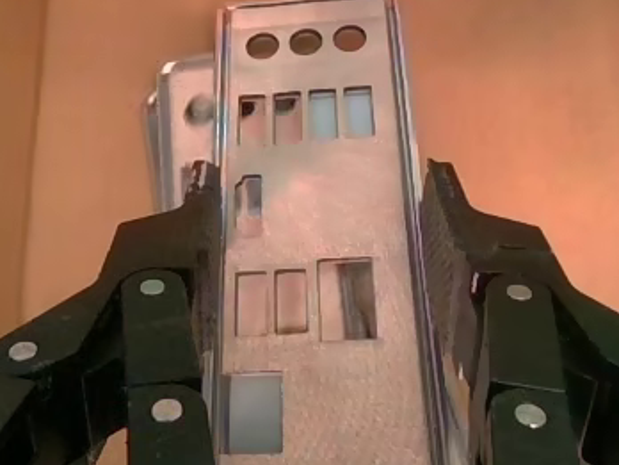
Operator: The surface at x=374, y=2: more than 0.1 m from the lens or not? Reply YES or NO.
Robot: YES
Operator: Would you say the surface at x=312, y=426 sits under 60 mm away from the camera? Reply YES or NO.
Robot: NO
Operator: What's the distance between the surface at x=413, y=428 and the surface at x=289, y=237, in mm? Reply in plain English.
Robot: From the surface at x=413, y=428 to the surface at x=289, y=237 it is 46 mm.
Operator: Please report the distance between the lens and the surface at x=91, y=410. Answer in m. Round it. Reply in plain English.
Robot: Seen from the camera, the surface at x=91, y=410 lies at a depth of 0.12 m.
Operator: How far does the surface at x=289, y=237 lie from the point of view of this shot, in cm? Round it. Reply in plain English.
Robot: In this image, the depth of the surface at x=289, y=237 is roughly 16 cm.
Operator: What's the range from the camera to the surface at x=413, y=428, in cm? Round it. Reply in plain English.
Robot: Looking through the camera, the surface at x=413, y=428 is about 14 cm away.
